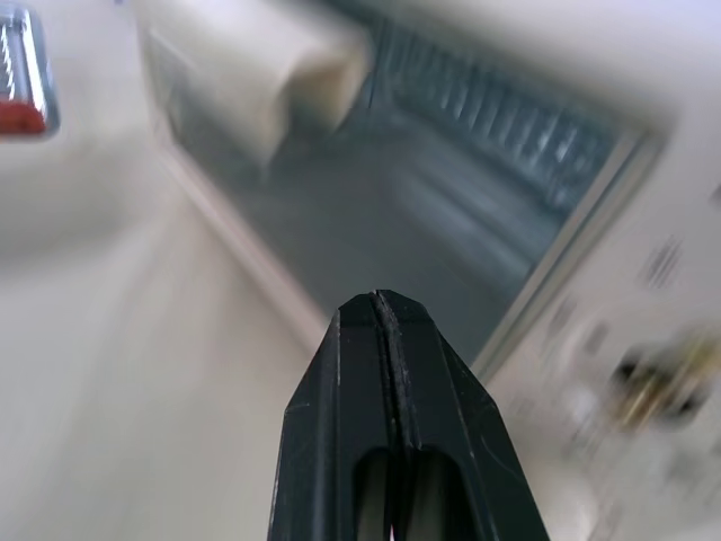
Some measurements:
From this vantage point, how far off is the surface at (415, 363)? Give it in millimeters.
About 68mm

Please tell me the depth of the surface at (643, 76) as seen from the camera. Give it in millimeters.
About 84mm

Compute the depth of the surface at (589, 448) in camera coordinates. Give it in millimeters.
About 122mm

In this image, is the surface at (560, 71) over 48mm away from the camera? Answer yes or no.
Yes

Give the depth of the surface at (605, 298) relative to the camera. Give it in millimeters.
About 103mm

